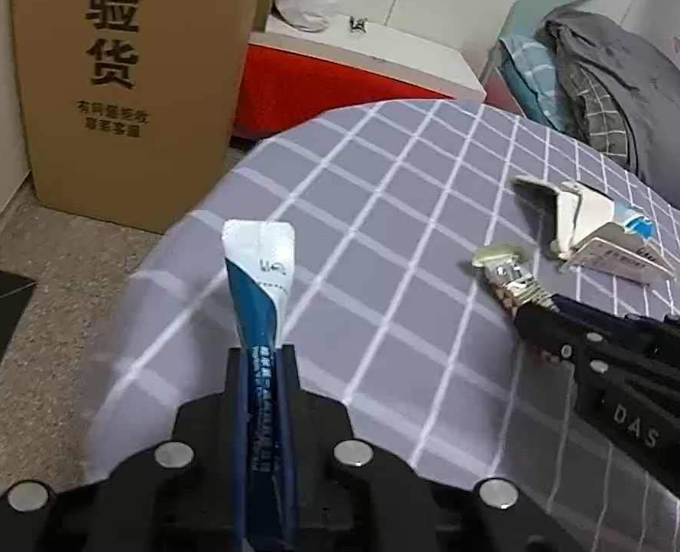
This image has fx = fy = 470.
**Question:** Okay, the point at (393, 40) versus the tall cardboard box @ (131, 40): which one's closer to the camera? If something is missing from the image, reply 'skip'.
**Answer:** The tall cardboard box @ (131, 40).

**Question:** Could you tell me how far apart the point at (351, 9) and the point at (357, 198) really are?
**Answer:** 1321 millimeters.

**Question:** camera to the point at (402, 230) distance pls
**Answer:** 236 millimeters.

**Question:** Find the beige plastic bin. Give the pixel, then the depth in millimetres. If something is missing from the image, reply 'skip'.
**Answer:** skip

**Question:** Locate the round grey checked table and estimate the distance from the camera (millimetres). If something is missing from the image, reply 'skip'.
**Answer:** (406, 177), 267 millimeters

